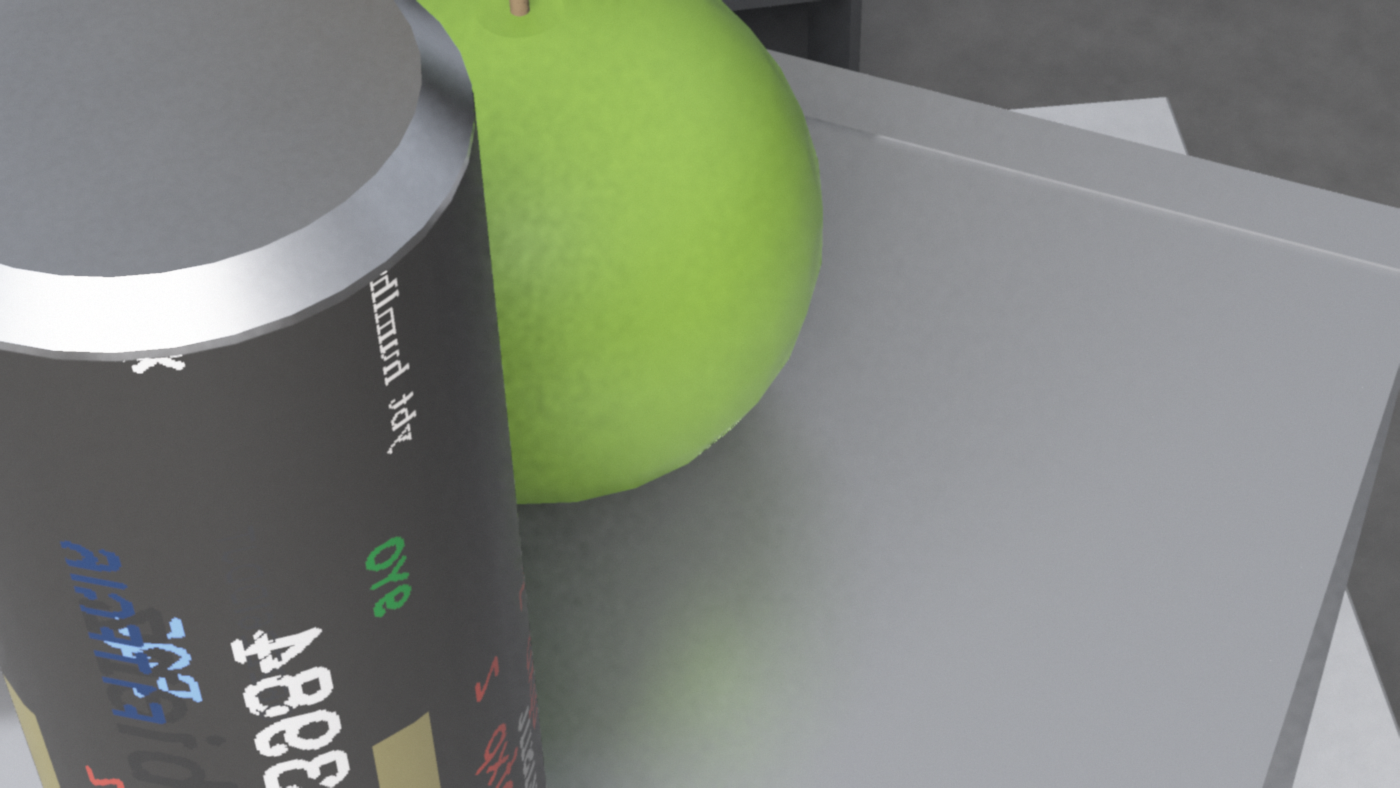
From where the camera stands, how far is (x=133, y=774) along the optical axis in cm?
23.4

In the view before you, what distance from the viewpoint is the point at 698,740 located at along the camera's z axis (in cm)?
32.5

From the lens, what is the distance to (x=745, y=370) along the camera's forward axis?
1.064ft

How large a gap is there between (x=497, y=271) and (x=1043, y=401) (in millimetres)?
98

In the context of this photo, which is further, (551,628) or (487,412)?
(551,628)

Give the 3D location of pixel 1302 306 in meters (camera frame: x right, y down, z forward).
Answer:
(0.091, -0.013, 0.378)

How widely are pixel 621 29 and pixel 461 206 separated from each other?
0.112 metres

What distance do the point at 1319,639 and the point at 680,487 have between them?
0.101m

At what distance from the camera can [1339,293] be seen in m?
0.380

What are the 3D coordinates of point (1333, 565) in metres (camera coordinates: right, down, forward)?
(0.087, 0.023, 0.343)

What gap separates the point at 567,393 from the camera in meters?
0.311

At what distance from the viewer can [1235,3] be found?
8.636ft

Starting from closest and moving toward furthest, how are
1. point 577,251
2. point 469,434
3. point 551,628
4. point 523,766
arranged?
point 469,434
point 523,766
point 577,251
point 551,628

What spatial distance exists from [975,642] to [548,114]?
92 millimetres

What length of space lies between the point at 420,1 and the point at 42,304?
0.135 m

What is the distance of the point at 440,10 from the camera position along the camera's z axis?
0.317m

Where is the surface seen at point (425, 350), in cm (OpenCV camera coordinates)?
(-2.3, -0.4, 20.9)

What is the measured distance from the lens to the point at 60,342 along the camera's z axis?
7.57 inches

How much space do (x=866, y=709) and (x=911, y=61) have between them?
2287 millimetres

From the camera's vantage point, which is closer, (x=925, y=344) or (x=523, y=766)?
(x=523, y=766)

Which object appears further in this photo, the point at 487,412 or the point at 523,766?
the point at 523,766

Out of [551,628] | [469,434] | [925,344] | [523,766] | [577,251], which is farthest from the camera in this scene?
[925,344]

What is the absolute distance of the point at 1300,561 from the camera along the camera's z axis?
1.129 feet
